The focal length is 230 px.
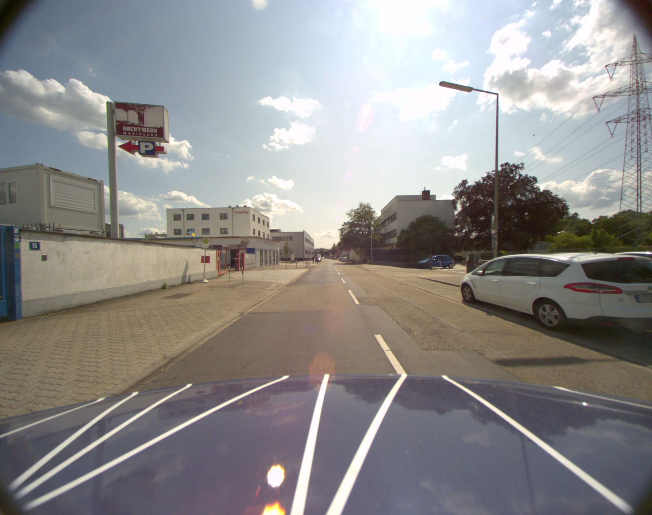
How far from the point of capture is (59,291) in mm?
5771

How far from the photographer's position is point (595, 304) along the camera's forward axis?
159 inches

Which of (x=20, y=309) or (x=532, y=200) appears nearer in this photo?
(x=20, y=309)

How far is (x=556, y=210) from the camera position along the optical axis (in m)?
28.6

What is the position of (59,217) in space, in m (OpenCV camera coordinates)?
(-12.41, -1.96, 10.61)

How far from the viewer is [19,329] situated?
4910 mm

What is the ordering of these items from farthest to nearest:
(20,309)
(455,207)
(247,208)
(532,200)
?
1. (247,208)
2. (455,207)
3. (532,200)
4. (20,309)

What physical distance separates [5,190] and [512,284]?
2001 centimetres

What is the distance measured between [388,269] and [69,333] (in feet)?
78.7

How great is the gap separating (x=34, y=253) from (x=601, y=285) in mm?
11704

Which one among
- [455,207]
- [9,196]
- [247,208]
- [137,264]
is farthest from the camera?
[247,208]

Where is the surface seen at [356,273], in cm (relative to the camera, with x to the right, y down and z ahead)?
(265, 128, 2107)

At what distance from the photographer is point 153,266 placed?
31.3 ft

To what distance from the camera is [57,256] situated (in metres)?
5.75

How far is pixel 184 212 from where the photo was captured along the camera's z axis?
55.9 m

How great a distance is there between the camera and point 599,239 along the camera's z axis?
3819 cm

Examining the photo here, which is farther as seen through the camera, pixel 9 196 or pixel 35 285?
pixel 9 196

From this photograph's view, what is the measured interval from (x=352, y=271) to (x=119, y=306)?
19.0m

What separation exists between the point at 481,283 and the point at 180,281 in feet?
42.8

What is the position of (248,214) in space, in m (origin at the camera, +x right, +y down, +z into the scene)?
(-19.01, -10.95, 55.54)

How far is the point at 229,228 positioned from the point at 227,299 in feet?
169

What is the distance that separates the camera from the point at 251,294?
10.5 m

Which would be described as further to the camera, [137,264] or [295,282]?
[295,282]
